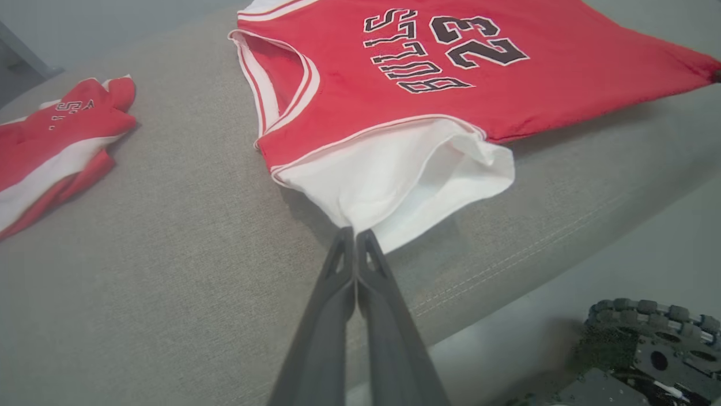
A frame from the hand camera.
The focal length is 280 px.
[request] distance from camera to the spot at <96, 363>?
[reply] 0.201 metres
[request] Tell me the distance between the spot at <96, 363> and the spot at <70, 9>.
[reply] 0.716 metres
[request] I'd like the distance from the camera to the spot at <287, 110>.
[reply] 0.273 metres
[request] Please report the distance between the lens and the spot at <233, 226>.
[reply] 0.242 metres
[request] Measured from the camera, is the spot at <70, 9> farther than the spot at <449, 10>?
[reply] yes
[request] What is the depth value of the spot at <191, 335>?
[reply] 0.209 metres
